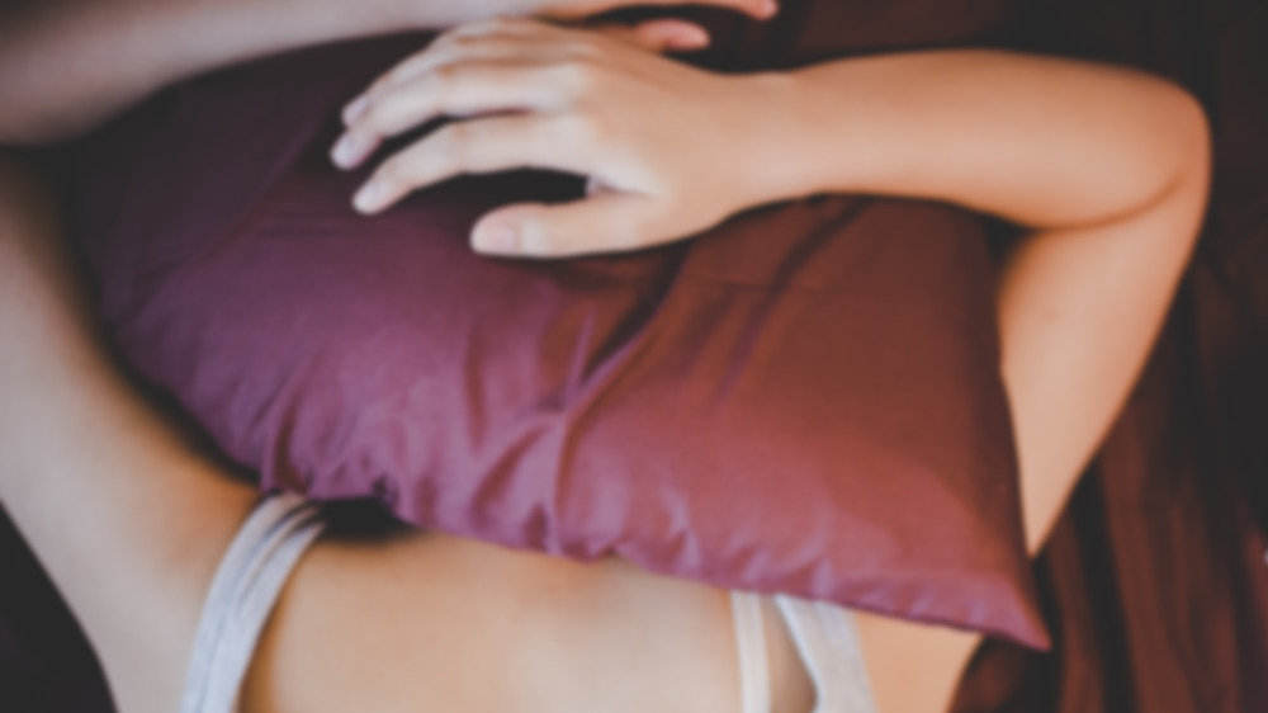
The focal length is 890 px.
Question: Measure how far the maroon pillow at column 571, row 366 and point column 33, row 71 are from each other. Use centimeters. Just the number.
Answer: 31.0

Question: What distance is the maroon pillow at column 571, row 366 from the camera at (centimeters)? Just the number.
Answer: 35.7

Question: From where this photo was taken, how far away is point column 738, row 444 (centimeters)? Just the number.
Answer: 35.4

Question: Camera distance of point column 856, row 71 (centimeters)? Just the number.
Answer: 43.2

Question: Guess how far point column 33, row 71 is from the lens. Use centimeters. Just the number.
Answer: 43.0

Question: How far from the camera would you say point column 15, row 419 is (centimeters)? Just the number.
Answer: 39.0

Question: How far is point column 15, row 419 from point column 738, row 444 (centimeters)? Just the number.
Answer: 31.5

